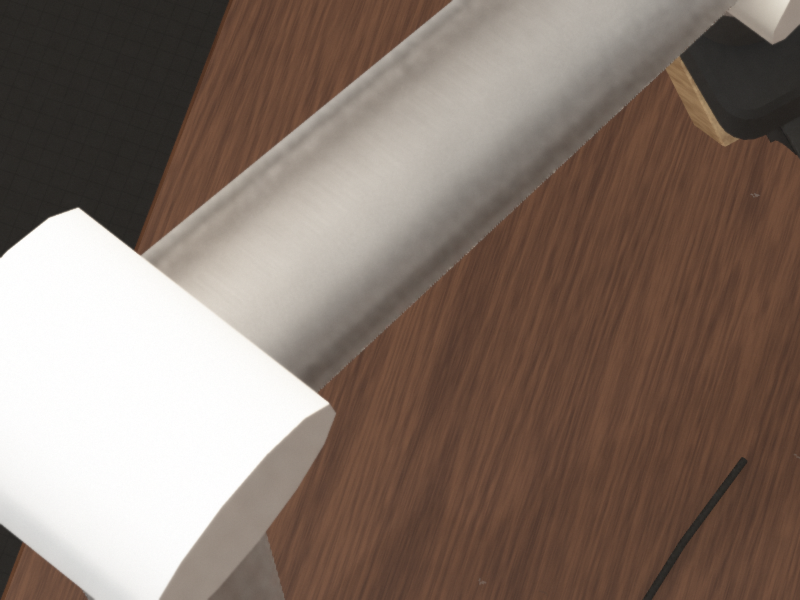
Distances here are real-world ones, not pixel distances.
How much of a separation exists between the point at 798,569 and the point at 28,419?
80.2 cm

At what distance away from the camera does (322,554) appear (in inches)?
62.63

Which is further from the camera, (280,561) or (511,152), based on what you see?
(280,561)

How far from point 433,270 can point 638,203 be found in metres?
0.705

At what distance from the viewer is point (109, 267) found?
0.877 meters

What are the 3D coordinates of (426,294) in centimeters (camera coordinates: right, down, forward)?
(1.3, -0.3, 164.1)

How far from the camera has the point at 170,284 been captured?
35.00 inches

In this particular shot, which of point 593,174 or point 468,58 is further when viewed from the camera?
point 593,174

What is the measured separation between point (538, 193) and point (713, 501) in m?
0.177

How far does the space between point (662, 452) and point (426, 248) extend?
677 mm

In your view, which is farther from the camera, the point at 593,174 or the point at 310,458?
the point at 593,174

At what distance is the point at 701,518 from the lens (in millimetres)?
1606

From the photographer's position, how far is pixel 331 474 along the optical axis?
5.266 ft

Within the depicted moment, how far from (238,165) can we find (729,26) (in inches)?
17.22

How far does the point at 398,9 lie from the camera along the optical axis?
1694mm

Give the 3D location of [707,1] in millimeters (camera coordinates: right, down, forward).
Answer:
(98, -96, 1088)

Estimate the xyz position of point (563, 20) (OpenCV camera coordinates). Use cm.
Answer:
(4.9, -8.4, 102.8)

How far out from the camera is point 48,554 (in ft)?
2.880

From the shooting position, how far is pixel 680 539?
1605 millimetres

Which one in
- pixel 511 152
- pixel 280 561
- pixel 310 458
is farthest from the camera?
pixel 280 561

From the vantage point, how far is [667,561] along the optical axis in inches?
62.91

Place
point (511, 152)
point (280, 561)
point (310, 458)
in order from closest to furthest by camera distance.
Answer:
point (310, 458)
point (511, 152)
point (280, 561)
